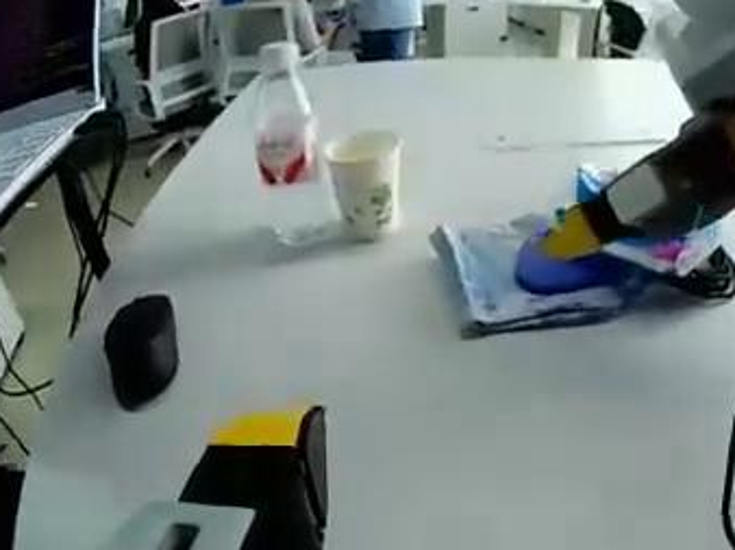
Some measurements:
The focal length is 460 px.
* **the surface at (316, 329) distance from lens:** 33.6 centimeters
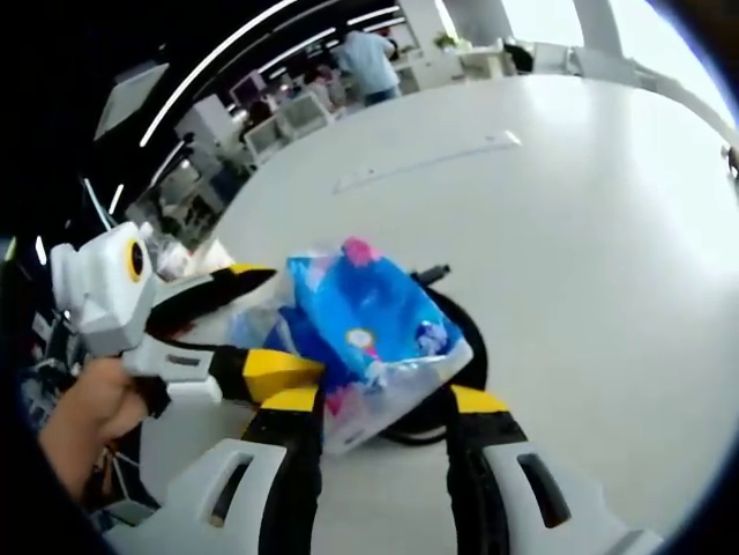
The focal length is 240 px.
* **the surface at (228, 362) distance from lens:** 9.2 centimeters
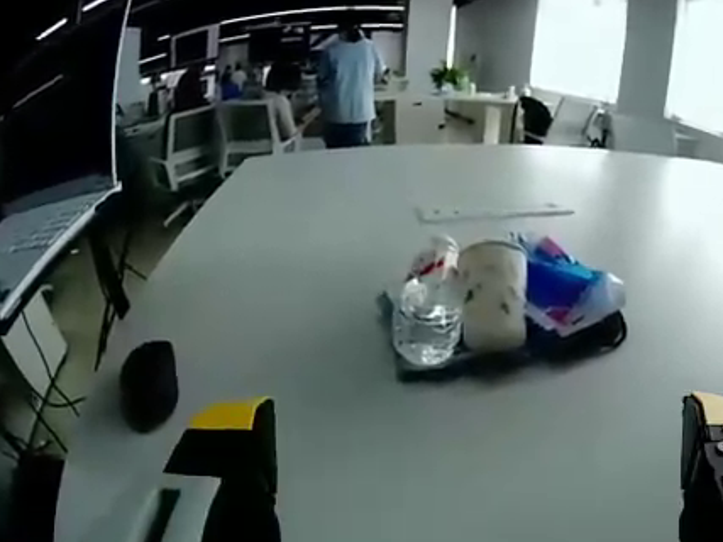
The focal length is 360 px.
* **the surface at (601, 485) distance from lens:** 17.5 centimeters
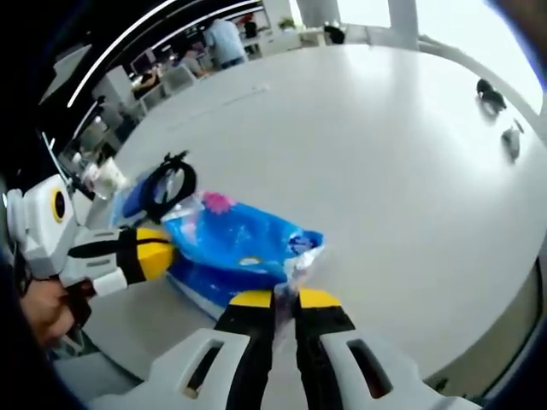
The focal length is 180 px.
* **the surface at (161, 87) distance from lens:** 165.6 centimeters
